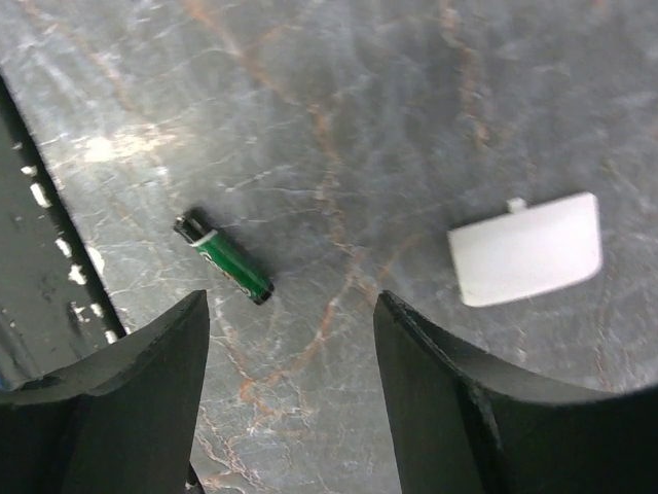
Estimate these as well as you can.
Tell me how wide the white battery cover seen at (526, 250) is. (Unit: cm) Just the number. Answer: 5.0
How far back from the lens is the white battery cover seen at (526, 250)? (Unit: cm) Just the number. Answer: 15.6
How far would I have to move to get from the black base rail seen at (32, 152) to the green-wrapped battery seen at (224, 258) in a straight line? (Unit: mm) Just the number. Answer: 72
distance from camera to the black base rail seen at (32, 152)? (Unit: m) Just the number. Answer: 0.146
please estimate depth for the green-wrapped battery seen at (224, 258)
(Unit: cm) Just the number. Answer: 16.1
